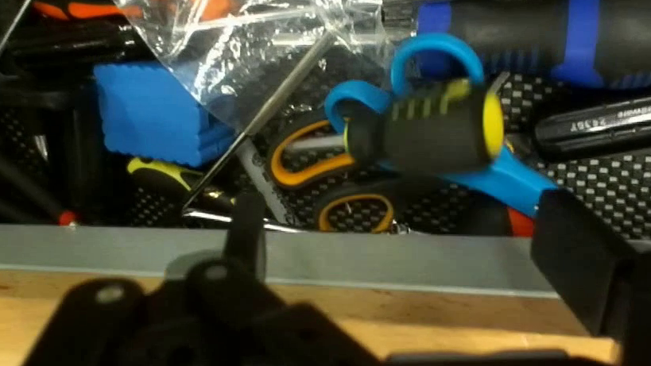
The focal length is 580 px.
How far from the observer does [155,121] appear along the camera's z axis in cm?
30.8

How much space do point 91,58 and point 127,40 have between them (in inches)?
0.95

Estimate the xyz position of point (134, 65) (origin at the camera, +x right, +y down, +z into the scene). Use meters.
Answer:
(-0.098, -0.060, 0.301)

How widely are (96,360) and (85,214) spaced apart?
0.26 m

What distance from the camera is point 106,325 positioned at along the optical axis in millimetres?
98

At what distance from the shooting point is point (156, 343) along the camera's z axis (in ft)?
0.34

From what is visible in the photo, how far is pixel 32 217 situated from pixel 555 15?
0.29 metres

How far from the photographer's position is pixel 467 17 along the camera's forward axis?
255 mm

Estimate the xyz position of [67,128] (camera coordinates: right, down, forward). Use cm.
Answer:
(-13.8, -2.9, 31.1)

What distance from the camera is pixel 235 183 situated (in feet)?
1.09

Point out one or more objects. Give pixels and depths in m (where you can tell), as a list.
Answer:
- clear plastic bag (277,5)
- blue-black screwdriver (618,36)
- blue block (157,112): 0.306 m

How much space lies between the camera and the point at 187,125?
0.30 metres

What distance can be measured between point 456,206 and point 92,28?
208 mm

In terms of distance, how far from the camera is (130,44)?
299mm

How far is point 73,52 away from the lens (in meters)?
0.30
